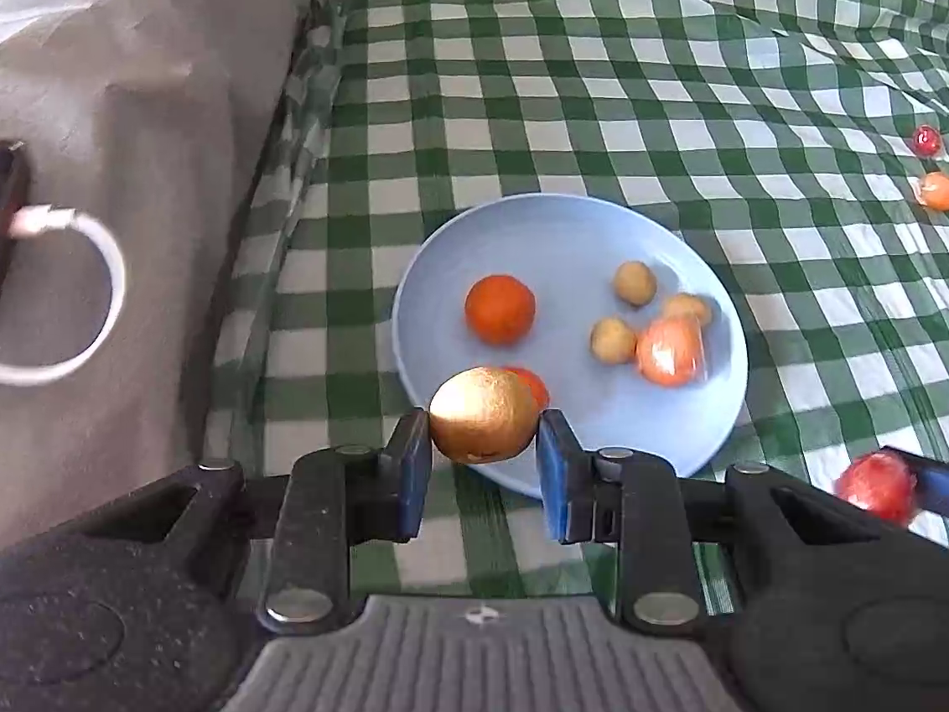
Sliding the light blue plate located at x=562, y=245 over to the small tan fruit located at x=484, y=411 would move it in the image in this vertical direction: down.
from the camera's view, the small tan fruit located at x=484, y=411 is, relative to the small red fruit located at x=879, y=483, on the left.
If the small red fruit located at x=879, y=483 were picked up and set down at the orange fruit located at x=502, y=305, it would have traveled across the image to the left.
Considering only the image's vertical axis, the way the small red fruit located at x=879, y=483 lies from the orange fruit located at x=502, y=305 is down.
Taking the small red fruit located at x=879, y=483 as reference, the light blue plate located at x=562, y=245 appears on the left side in the photo.
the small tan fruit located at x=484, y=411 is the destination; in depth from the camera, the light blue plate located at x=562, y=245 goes closer
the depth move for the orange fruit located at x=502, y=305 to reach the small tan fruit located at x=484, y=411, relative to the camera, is closer
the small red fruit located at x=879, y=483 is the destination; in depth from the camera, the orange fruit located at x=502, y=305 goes closer
